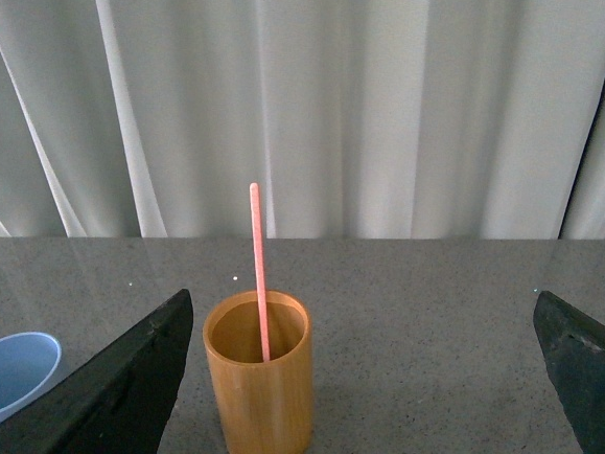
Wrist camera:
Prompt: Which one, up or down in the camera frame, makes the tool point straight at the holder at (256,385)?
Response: Down

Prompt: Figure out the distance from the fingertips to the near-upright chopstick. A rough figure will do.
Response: 247 mm

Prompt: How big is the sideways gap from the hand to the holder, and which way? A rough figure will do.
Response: Left 53 mm

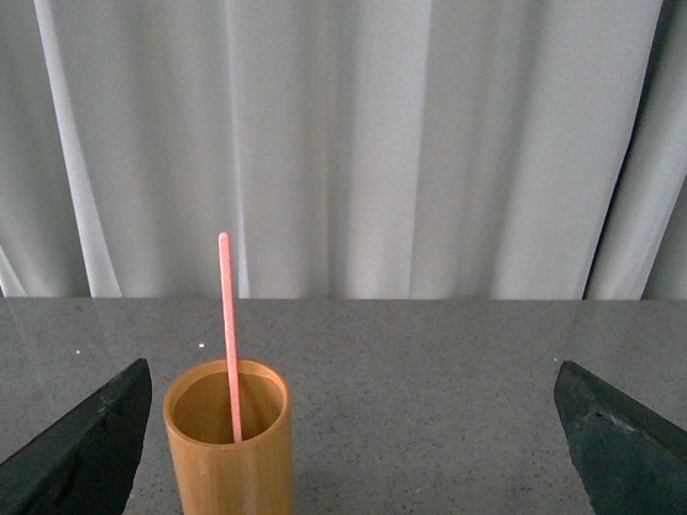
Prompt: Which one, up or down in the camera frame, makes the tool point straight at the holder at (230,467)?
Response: Down

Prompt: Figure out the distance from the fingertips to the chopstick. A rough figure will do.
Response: 250 mm

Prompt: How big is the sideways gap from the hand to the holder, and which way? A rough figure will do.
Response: Left 51 mm

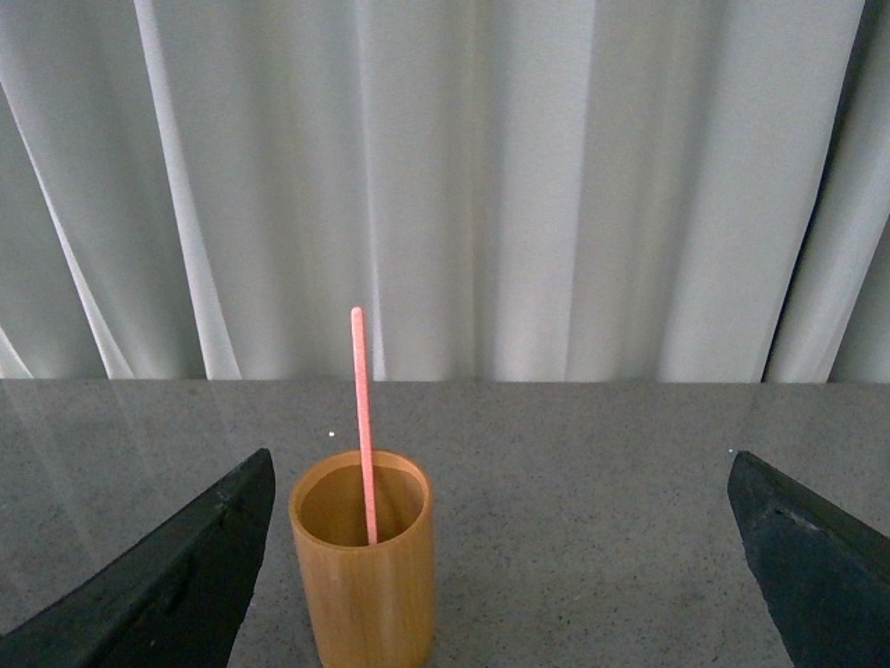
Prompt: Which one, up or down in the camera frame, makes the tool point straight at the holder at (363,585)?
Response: Down

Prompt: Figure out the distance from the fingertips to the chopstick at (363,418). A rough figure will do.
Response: 249 mm

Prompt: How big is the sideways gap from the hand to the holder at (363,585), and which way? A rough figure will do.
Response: Left 52 mm

